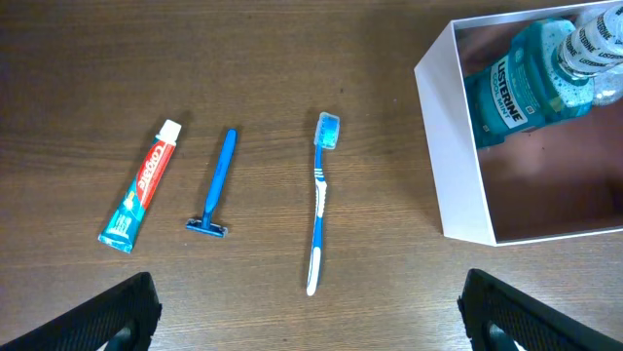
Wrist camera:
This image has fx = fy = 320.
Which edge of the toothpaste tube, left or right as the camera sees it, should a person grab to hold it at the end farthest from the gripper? Left.
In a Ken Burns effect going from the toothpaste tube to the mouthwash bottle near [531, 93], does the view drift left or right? Right.
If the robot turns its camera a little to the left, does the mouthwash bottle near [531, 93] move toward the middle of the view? No.
